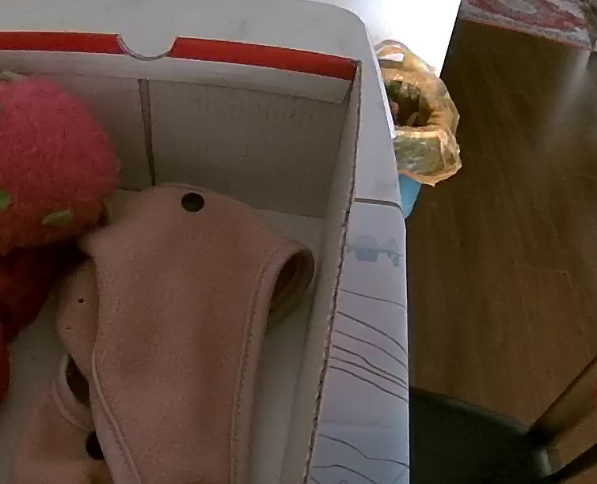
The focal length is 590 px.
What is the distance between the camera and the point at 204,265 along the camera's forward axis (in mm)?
265

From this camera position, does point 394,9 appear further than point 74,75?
Yes

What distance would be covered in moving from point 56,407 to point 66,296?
0.052 metres

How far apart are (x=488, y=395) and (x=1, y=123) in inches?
41.44

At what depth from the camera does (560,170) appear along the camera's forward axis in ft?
5.332

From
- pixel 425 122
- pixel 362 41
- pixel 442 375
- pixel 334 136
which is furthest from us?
pixel 425 122

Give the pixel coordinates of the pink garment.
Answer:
[174,375]

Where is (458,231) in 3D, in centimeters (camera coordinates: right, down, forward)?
(38.2, -3.4, 139.1)

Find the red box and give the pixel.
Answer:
(332,327)

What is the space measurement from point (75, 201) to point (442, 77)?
5.983 ft

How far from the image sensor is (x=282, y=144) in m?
0.297

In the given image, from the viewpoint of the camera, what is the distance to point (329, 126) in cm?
28.4

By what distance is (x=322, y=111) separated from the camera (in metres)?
0.278

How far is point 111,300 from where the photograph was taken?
229 millimetres

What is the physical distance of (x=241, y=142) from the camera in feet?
0.983

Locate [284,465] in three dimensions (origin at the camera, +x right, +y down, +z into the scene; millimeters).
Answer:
(-6, 91, 230)

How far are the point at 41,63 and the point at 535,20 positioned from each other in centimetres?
251.1

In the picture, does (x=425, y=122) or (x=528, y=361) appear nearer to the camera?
(x=528, y=361)

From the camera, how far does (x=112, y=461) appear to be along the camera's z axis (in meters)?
0.185
